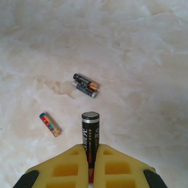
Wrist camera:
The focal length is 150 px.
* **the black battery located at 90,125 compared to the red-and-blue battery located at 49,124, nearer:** black battery
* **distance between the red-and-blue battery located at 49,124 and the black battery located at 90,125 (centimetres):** 15
